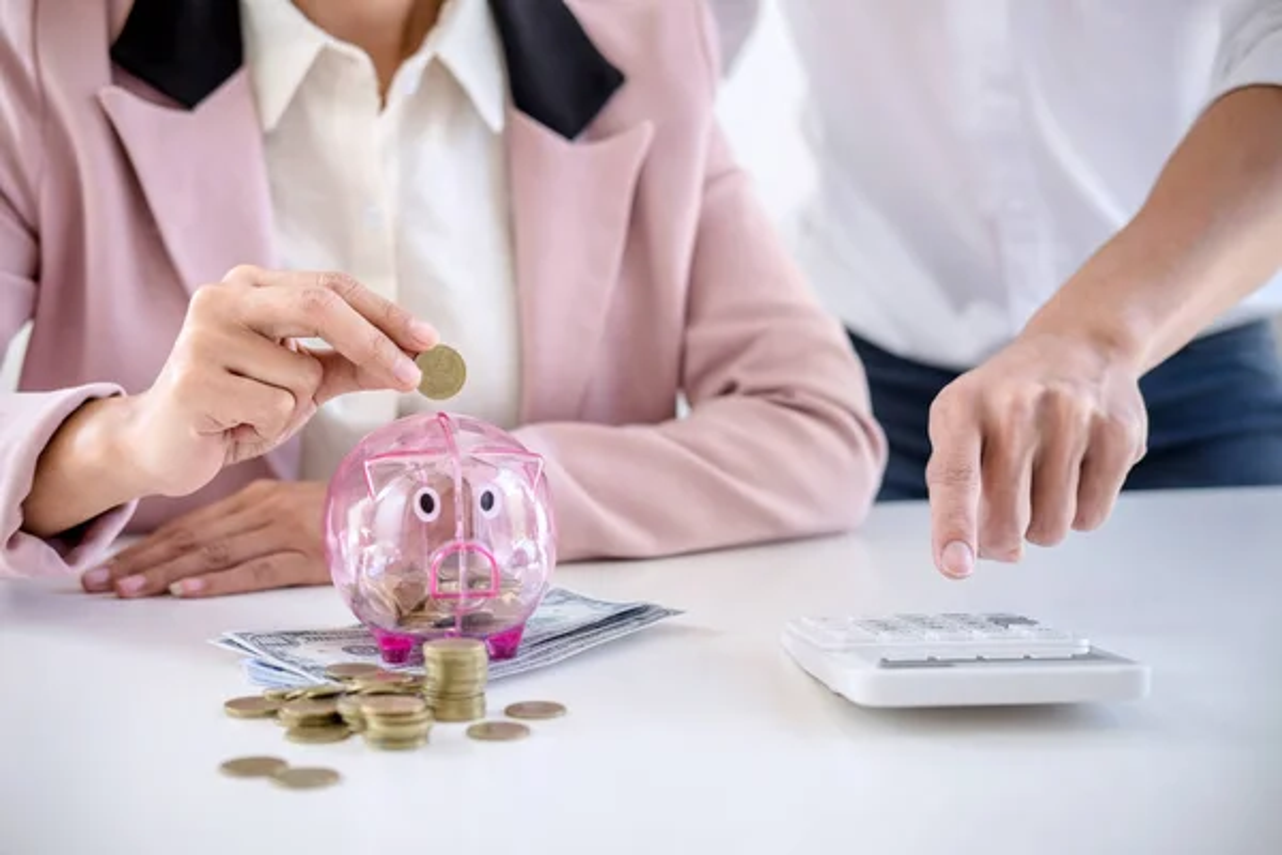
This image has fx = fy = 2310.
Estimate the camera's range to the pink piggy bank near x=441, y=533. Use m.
0.97
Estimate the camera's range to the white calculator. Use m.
0.91
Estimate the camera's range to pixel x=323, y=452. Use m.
1.36
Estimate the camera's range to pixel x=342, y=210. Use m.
1.36
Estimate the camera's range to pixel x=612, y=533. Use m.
1.24
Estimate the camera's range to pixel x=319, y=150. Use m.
1.36
